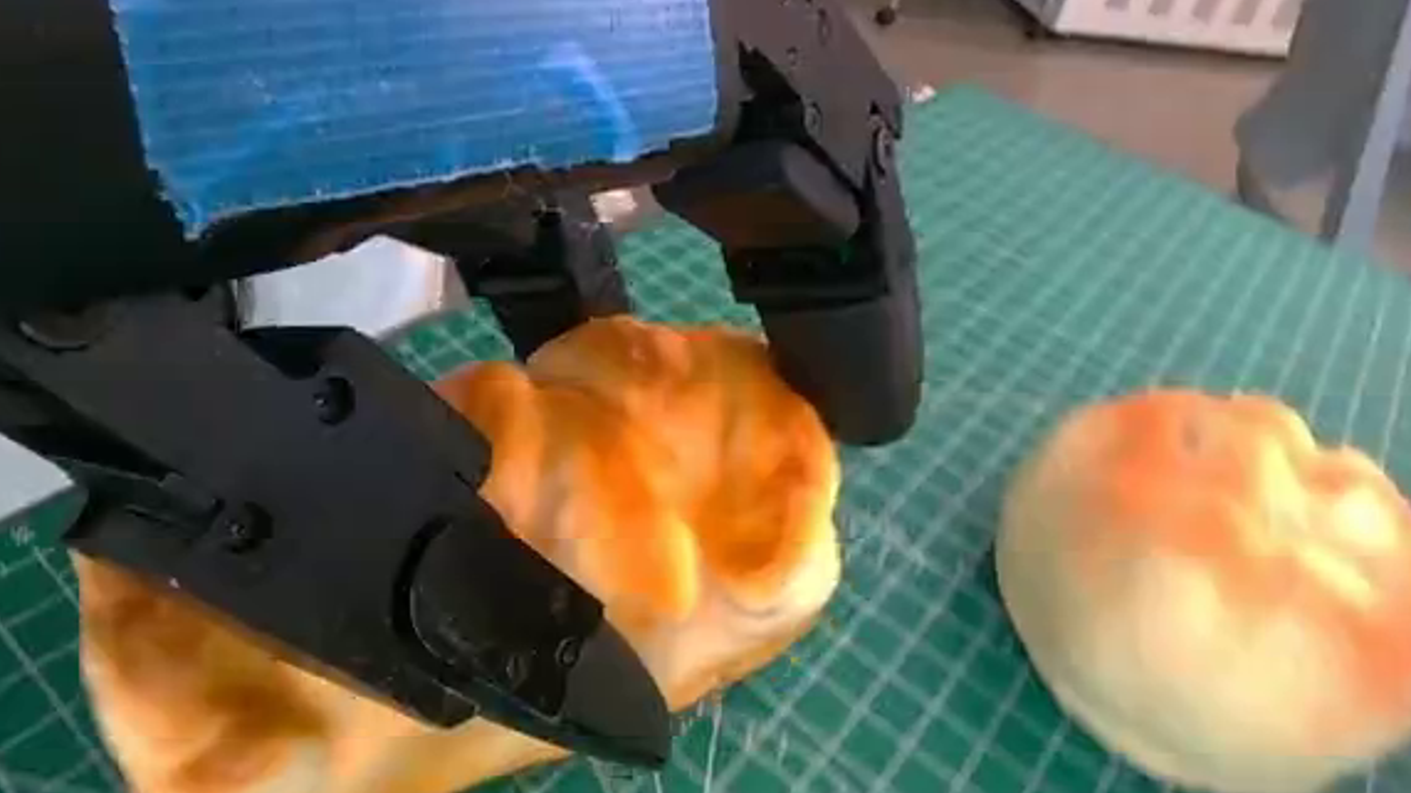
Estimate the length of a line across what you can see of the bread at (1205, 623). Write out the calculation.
Physical span ≈ 6.4 cm
Edge pixels: (1123, 757), (1316, 444)
Span in the image = √((1316 - 1123)² + (757 - 444)²) = 368 px
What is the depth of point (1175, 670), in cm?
15.2
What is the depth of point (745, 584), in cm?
12.3
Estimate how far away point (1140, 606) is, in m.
0.156
